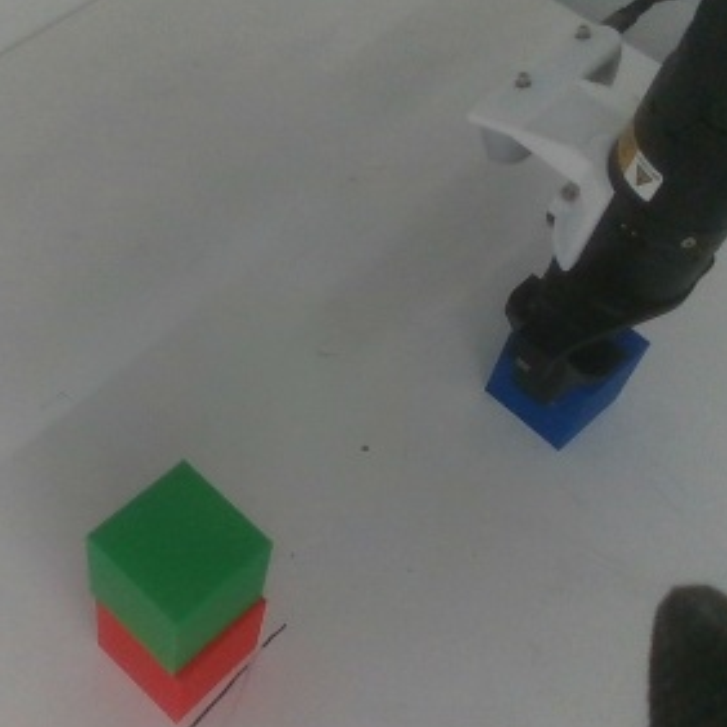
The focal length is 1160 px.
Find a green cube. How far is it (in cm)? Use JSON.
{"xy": [179, 550], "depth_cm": 42.5}
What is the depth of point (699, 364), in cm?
64.3
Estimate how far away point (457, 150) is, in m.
0.731
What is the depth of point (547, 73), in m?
0.513
